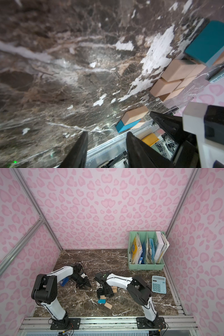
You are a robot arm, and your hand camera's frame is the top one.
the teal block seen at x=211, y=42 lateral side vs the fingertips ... right
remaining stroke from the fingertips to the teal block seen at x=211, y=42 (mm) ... 63
